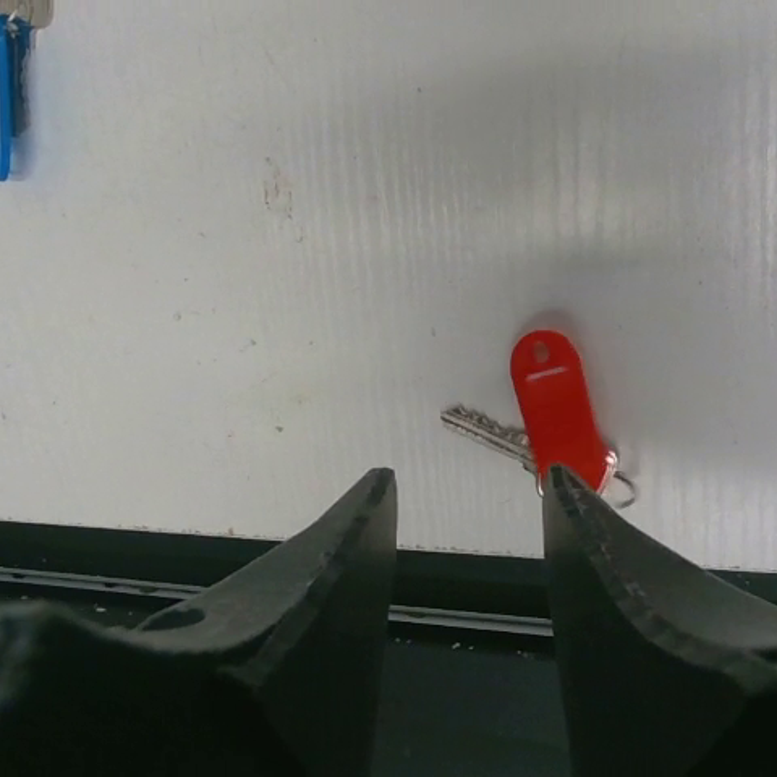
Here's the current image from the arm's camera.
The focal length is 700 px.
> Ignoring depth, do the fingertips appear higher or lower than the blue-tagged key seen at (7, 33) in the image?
Lower.
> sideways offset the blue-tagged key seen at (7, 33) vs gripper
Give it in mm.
Left: 139 mm.
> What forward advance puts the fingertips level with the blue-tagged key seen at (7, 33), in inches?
5.3 in.
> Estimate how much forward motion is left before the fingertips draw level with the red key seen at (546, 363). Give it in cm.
4.9 cm.
